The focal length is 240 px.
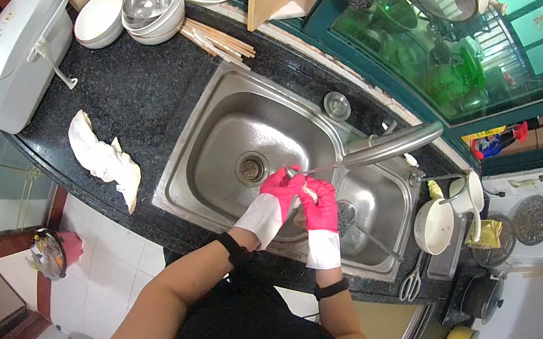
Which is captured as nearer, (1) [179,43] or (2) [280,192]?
(2) [280,192]

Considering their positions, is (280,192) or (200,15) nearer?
(280,192)

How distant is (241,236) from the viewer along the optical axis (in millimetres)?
370

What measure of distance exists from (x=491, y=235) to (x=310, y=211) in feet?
2.852

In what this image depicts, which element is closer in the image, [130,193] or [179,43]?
[130,193]

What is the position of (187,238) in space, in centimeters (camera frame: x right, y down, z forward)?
(-18.1, 14.8, 46.5)

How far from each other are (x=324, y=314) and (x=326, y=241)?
0.494ft

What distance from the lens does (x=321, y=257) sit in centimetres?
41.7

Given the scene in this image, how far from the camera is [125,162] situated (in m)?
0.430

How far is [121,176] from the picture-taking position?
16.86 inches

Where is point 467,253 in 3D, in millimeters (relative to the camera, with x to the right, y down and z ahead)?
(873, 398, 735)

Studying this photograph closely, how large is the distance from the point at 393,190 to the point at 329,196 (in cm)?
58.8

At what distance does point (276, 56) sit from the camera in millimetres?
552

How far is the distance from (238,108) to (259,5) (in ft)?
1.082

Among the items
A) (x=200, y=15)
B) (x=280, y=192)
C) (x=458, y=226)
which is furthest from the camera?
(x=458, y=226)

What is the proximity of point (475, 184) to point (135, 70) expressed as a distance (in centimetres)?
115.4

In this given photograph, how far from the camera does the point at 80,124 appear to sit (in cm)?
40.5

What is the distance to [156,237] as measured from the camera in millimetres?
446

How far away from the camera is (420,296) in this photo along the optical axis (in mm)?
659

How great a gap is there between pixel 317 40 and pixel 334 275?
1.721 feet

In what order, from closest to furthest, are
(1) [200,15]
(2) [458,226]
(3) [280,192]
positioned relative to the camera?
1. (3) [280,192]
2. (1) [200,15]
3. (2) [458,226]

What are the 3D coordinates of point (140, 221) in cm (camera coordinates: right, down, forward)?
(-28.3, 11.4, 44.3)

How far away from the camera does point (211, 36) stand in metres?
0.511
